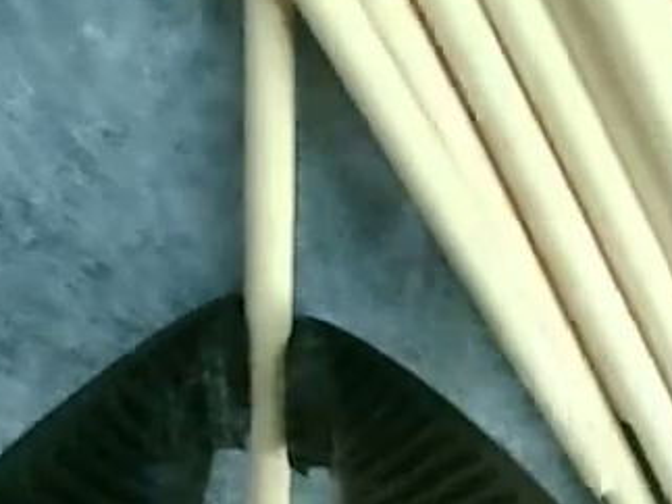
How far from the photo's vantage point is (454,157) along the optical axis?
0.11 meters

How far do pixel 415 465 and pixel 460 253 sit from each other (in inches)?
1.06

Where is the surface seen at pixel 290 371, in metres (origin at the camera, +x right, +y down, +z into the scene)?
(-0.005, 0.014, 0.112)

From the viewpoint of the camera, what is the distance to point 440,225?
4.40 inches

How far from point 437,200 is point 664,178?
2.7 cm

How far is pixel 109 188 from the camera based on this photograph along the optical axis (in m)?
0.12

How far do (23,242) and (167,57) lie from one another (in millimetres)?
30

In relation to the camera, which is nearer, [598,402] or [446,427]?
[446,427]

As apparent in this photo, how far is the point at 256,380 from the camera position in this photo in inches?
4.65

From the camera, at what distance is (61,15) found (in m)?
0.11

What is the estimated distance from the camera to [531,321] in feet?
0.39

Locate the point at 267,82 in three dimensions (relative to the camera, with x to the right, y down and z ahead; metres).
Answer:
(-0.008, -0.020, 0.107)

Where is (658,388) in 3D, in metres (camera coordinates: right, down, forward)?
(0.041, 0.017, 0.121)

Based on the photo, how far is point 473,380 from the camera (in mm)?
125

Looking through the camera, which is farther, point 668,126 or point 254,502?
point 254,502

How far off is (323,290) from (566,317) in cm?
3.0

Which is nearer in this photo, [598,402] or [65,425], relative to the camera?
[65,425]

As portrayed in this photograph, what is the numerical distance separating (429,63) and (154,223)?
0.04 meters

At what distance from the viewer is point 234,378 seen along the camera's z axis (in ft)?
0.36

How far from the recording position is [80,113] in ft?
0.36
